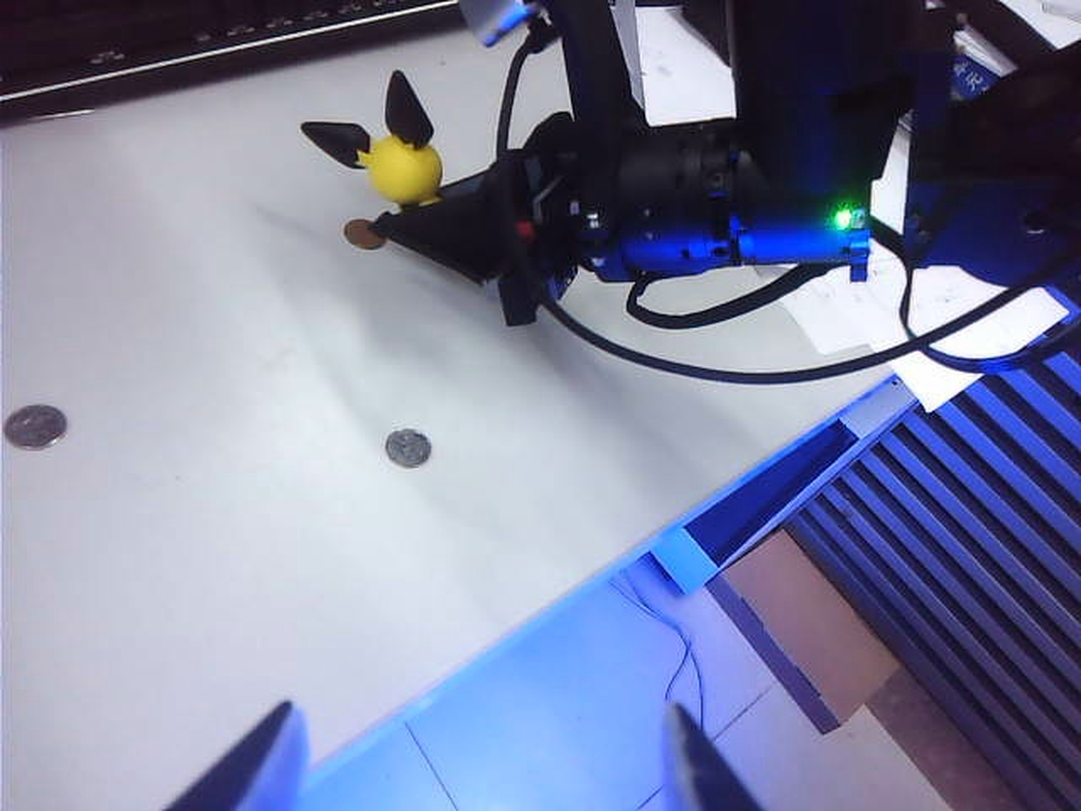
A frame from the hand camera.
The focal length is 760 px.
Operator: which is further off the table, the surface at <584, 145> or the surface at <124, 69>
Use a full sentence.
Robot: Of the surface at <584, 145> and the surface at <124, 69>, the surface at <584, 145> is higher.
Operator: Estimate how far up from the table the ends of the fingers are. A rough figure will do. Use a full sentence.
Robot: To bring its tips level with the table, the hand must descend 171 mm.
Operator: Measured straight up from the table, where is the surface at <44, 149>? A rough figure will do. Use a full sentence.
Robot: Measured up from the table, the surface at <44, 149> is at 0 mm.
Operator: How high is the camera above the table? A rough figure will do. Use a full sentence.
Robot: The camera is 267 mm above the table.
